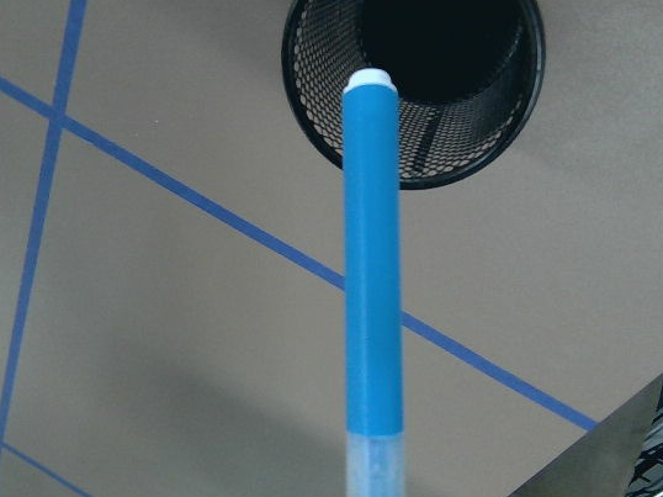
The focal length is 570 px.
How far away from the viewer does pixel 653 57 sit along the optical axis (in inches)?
10.37

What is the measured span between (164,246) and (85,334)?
0.442 feet

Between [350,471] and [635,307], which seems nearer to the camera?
[350,471]

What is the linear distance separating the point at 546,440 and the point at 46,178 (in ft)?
1.298

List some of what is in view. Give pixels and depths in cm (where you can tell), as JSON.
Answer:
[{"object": "blue pen", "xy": [372, 275], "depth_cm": 14.2}, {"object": "black mesh cup", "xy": [414, 127]}]

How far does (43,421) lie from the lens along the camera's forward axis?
55.9 centimetres

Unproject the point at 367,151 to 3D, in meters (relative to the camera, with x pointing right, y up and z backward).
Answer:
(0.009, 0.025, -0.144)

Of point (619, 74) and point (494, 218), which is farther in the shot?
point (494, 218)

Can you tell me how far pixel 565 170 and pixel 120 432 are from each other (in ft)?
1.474

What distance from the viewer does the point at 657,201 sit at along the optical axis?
0.295 m

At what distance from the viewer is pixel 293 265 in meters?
0.381

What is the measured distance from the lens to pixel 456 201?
1.068 ft

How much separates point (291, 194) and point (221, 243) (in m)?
0.068

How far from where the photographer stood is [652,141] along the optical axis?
0.281 metres

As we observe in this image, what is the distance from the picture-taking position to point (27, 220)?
42.7 centimetres

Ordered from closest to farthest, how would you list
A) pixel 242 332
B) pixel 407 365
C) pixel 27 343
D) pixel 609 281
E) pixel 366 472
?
pixel 366 472
pixel 609 281
pixel 407 365
pixel 242 332
pixel 27 343

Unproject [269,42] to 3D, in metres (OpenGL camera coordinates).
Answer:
(-0.034, 0.113, -0.310)

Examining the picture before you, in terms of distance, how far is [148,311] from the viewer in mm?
441
